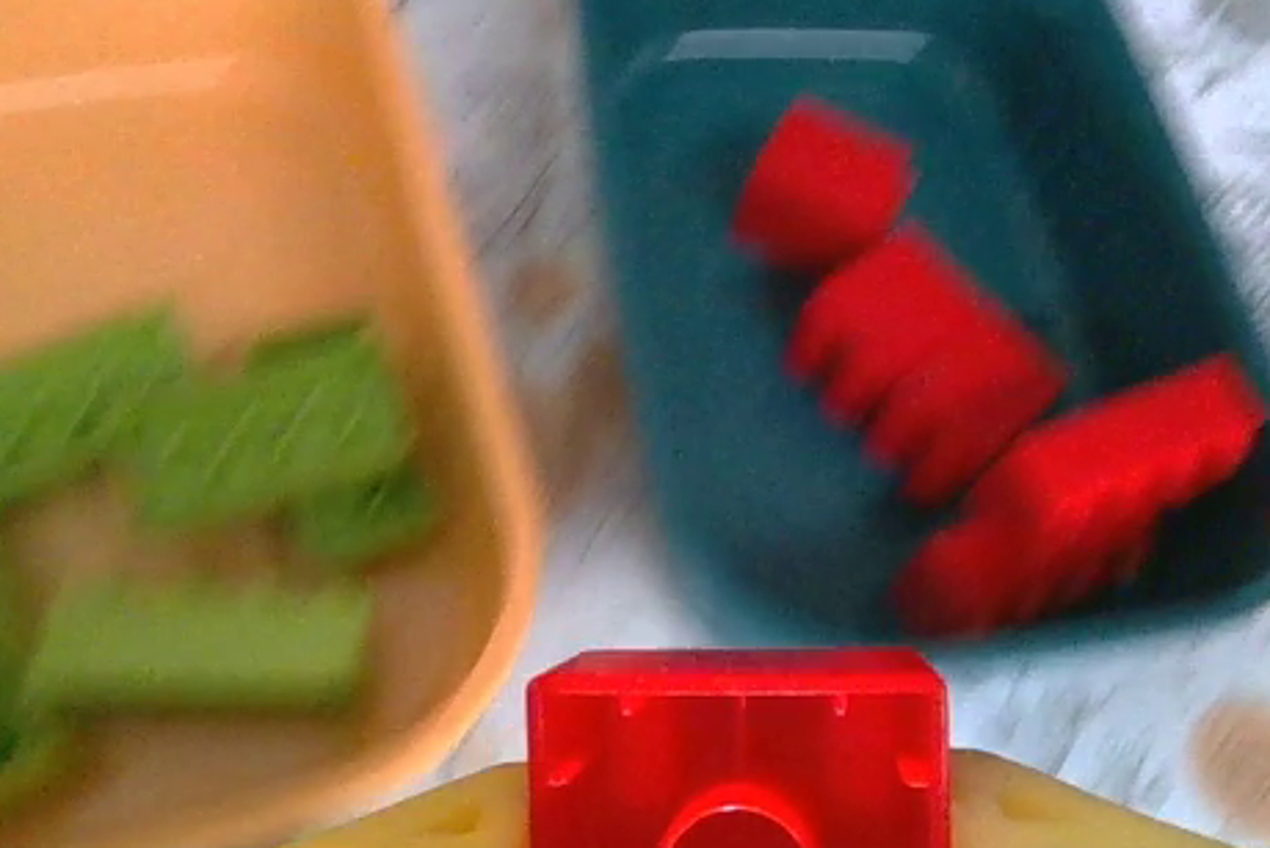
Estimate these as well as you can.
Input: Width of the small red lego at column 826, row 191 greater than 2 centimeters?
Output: yes
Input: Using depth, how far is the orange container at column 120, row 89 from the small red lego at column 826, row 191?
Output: 20.9 centimeters
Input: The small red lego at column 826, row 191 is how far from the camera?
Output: 30.7 centimeters
